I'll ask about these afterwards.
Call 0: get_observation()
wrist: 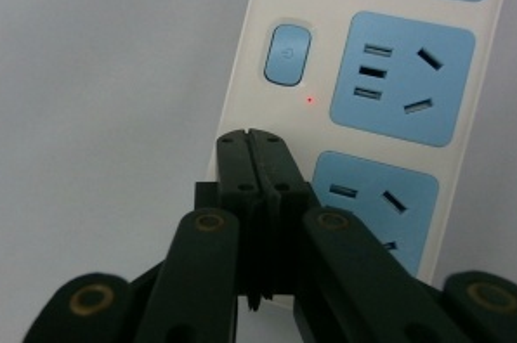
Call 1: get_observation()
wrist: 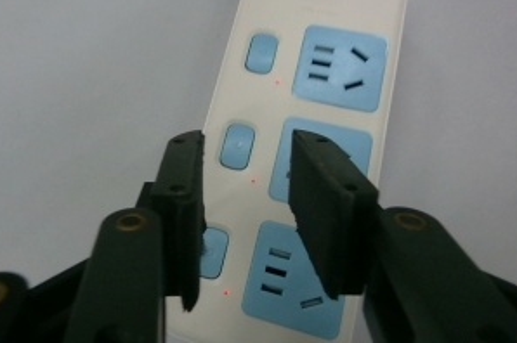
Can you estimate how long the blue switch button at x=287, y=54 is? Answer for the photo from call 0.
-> 0.018 metres
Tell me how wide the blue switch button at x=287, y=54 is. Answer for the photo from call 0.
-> 0.010 metres
